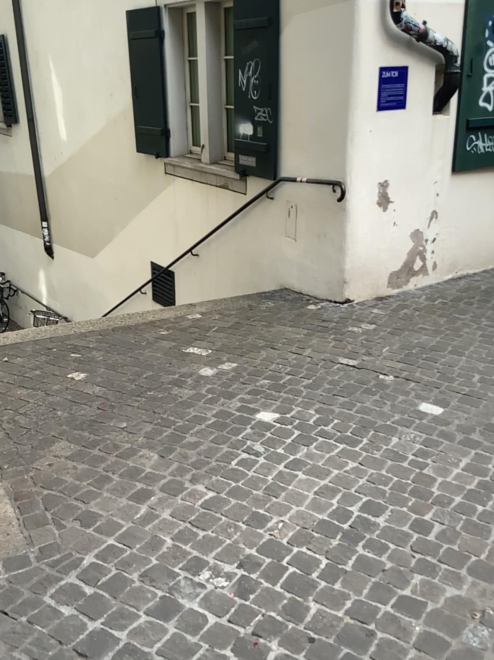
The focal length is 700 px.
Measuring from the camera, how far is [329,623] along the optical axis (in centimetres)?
210

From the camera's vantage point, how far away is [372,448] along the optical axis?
10.3ft

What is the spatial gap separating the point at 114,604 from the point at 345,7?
4135 mm

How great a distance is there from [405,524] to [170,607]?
0.95 meters

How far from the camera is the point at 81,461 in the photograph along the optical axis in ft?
10.0

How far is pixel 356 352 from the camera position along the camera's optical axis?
418 centimetres

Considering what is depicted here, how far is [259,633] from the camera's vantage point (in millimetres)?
2057

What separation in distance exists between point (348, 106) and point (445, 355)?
186 centimetres

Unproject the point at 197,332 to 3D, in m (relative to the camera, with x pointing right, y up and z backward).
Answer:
(-0.33, -0.02, -4.60)

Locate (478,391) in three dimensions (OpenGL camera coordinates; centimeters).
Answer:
(120, -32, -368)

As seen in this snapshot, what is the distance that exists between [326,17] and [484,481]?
3.51 metres

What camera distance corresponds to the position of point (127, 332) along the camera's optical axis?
183 inches

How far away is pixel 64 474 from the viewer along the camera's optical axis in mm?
2944

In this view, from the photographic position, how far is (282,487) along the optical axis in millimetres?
2828

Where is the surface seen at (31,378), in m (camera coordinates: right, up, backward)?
(-1.22, -0.27, -3.94)

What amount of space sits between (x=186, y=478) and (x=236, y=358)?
1.32 metres

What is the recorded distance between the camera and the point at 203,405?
141 inches
